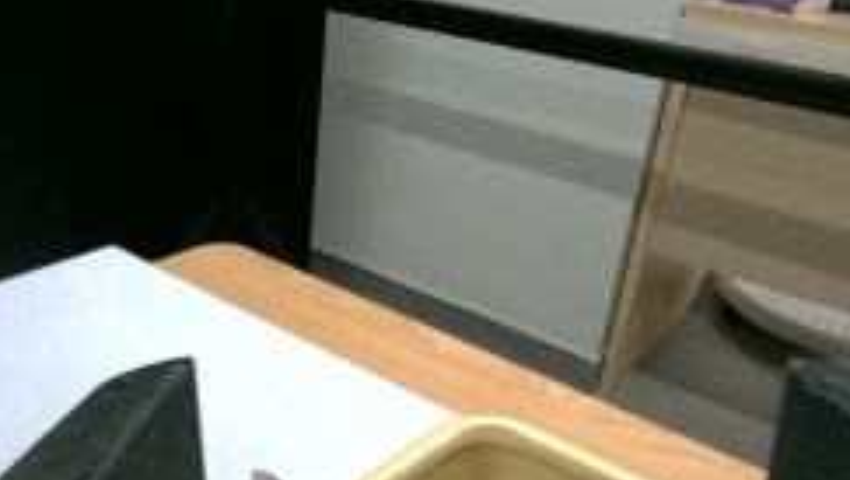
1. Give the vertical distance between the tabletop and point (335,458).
0.0 centimetres.
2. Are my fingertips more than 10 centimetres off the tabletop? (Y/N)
Y.
